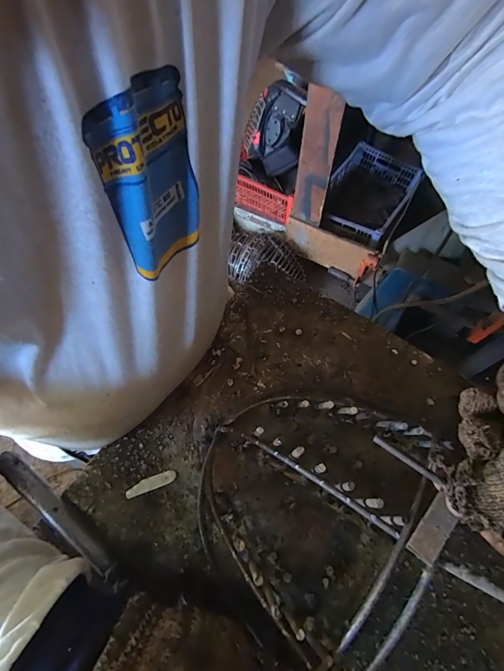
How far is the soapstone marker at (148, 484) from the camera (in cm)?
33.0
